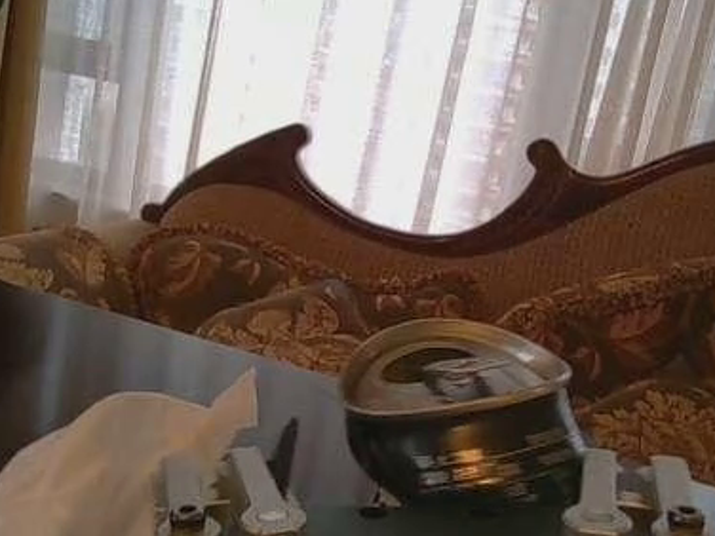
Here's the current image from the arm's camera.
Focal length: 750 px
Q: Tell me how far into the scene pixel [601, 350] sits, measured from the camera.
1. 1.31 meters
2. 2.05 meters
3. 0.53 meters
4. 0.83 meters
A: 1
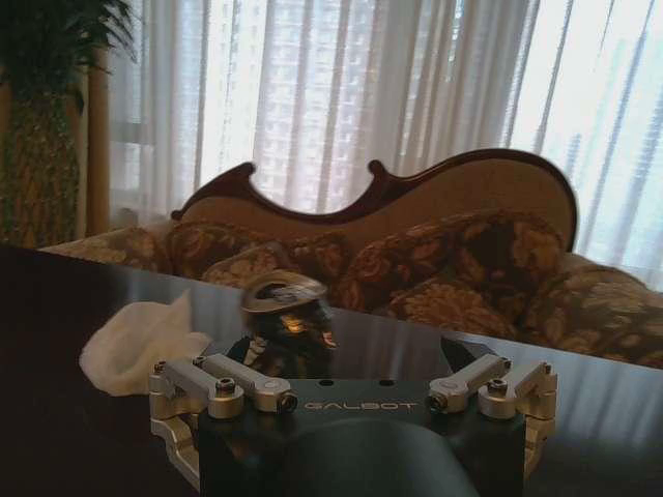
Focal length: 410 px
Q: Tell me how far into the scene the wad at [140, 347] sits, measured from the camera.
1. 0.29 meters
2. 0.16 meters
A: 1
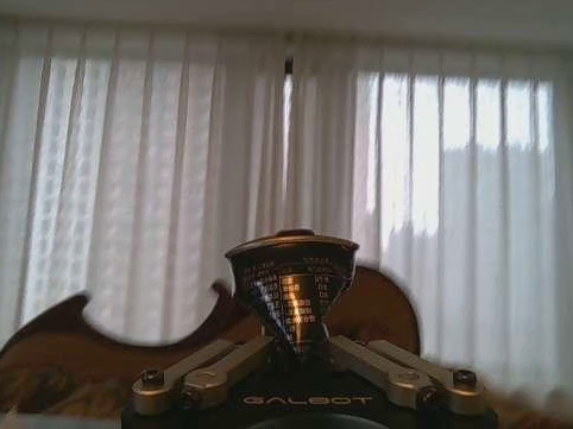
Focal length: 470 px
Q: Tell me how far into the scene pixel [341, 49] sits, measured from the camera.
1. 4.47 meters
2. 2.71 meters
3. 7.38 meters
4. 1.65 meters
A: 2
